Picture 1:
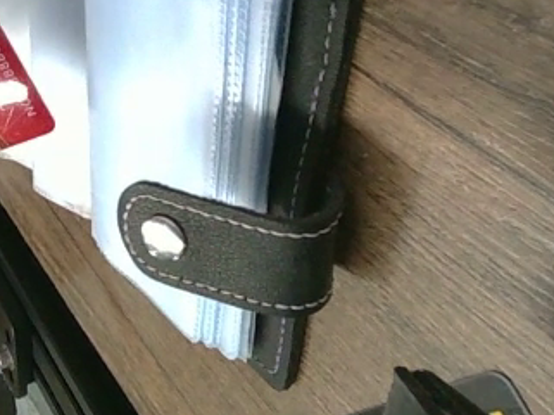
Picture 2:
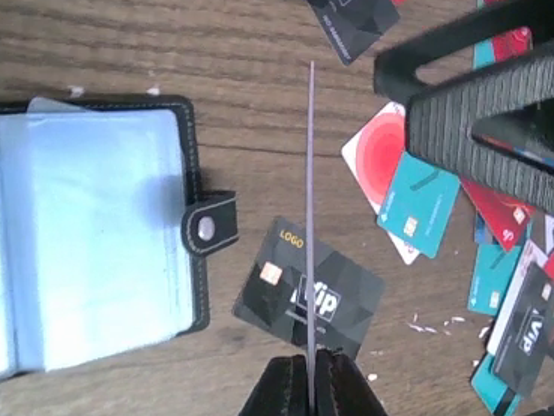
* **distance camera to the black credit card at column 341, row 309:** 32.3 cm.
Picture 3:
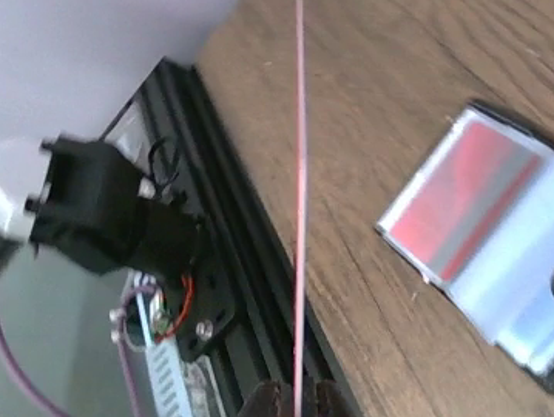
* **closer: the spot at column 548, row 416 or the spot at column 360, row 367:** The spot at column 548, row 416.
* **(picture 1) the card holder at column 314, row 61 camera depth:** 12.1 cm.
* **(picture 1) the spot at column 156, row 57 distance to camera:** 14.5 cm.
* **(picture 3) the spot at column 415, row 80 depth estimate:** 42.4 cm.
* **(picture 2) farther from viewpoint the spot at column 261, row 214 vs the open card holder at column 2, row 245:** The spot at column 261, row 214.
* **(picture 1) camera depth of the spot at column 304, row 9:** 11.8 cm.
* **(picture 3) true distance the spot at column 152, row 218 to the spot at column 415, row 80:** 22.9 cm.
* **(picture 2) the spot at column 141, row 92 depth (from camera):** 25.5 cm.
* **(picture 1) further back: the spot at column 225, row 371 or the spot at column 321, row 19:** The spot at column 225, row 371.
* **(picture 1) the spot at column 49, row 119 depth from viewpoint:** 16.8 cm.
